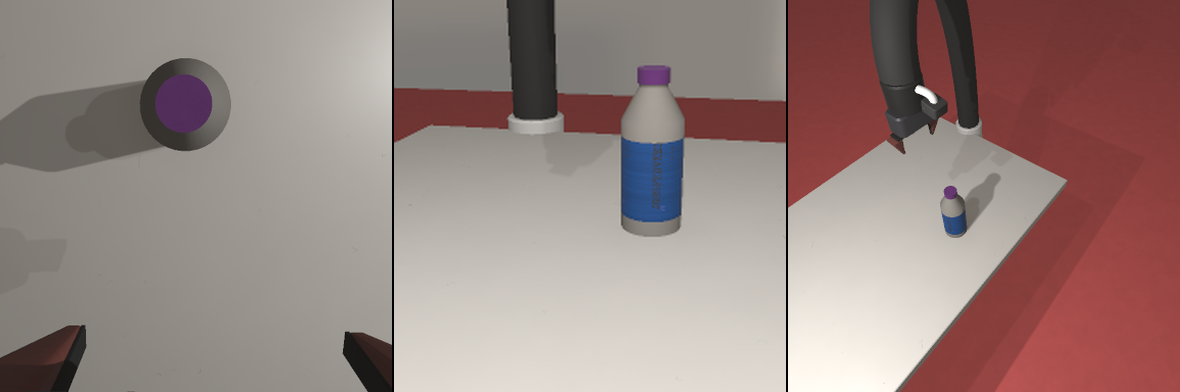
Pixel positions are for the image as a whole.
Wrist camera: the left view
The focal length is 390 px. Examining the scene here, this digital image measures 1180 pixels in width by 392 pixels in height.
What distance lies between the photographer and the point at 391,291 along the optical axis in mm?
395

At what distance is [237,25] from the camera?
342mm

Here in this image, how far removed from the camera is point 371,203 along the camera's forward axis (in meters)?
0.38

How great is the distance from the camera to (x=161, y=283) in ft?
1.28

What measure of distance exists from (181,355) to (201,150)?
210 millimetres

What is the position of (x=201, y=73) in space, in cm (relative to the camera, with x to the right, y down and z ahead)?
(0.3, -7.2, 23.2)

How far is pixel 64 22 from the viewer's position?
0.34 m

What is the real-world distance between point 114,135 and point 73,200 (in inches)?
2.94

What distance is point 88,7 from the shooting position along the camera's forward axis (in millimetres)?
338

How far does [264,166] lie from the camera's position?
1.208 ft

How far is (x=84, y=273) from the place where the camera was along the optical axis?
38.8 cm

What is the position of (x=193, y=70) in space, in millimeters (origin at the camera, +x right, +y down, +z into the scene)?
(-2, -74, 232)

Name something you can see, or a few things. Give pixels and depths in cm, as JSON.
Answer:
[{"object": "bottle", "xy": [185, 104], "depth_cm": 20.6}]
